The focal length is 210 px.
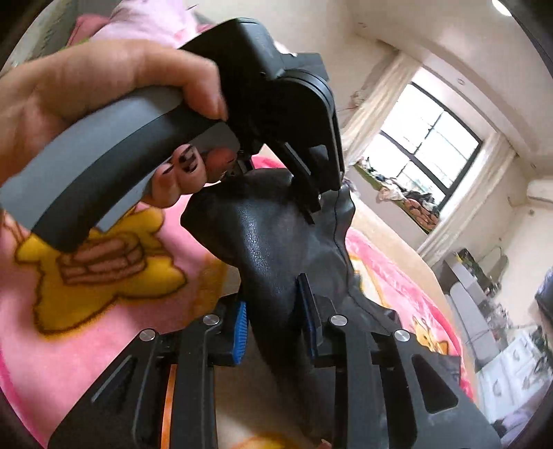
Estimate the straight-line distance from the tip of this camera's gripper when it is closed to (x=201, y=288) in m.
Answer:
0.10

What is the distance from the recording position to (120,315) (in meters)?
0.12

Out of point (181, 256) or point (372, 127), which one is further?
point (372, 127)

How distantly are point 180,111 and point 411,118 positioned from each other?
3835mm

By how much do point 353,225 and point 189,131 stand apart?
83.0 cm

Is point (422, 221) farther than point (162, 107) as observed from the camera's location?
Yes

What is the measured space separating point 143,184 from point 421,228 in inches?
117.75

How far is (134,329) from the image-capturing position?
11.8 cm

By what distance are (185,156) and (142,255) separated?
14.5 centimetres

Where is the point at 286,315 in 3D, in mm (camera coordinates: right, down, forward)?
(6, 46, 105)

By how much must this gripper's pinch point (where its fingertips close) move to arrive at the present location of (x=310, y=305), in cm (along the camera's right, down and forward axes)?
(1.4, -0.2, -4.2)

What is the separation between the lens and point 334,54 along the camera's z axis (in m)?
2.17

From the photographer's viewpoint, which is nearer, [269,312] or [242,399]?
[269,312]

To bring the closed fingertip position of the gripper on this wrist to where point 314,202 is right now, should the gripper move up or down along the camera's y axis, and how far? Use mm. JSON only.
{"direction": "up", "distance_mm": 56}

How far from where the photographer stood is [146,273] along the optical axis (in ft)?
0.55

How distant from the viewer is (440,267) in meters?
2.18

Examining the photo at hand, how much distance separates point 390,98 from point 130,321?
306.7cm

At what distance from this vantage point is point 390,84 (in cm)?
200.3

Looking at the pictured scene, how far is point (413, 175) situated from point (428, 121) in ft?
3.30

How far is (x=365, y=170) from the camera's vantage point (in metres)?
2.61

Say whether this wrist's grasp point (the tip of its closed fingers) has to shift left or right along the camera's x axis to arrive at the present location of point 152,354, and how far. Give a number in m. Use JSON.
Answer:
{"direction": "left", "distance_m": 0.043}

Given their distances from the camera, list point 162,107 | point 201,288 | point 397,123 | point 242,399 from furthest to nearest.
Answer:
point 397,123, point 201,288, point 242,399, point 162,107

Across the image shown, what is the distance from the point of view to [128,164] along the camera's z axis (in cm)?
6.6

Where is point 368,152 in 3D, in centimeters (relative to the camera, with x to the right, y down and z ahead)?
(147.7, -118.2, 295.9)

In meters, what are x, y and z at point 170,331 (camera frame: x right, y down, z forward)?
(-0.083, 0.082, 0.138)

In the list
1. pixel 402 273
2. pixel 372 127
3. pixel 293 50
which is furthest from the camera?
pixel 372 127

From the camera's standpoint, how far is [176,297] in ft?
0.56
